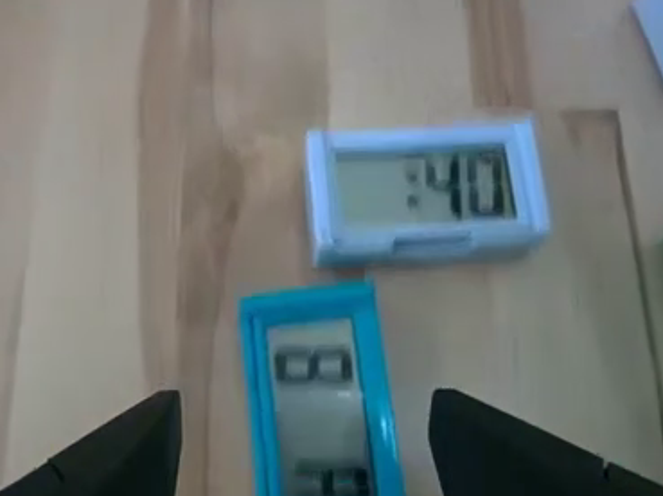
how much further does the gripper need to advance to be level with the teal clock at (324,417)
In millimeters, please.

25

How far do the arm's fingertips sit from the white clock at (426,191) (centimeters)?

7.6

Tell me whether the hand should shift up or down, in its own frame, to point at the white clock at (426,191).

up

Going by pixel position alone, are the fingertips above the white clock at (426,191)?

no

